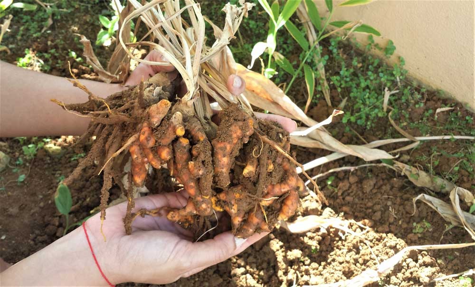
Query: distance from camera to the dried leaf at 424,178 in m?
Result: around 0.717 m
